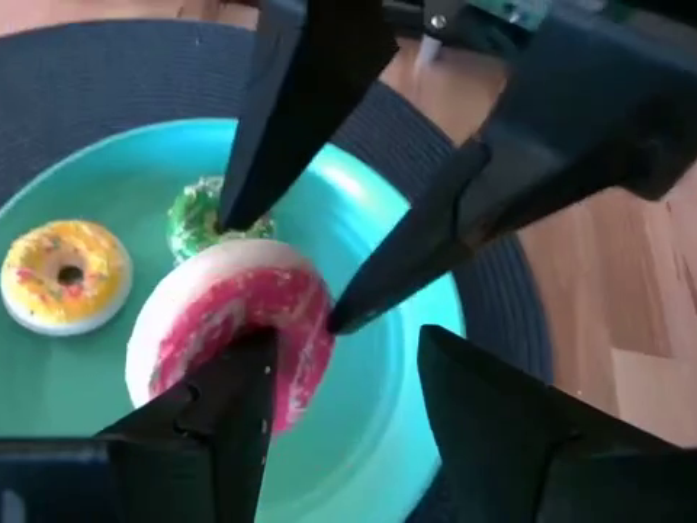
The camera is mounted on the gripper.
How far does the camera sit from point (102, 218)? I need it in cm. 20.8
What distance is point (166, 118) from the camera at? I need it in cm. 25.5
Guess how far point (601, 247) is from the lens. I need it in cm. 26.2
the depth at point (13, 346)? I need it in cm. 17.5
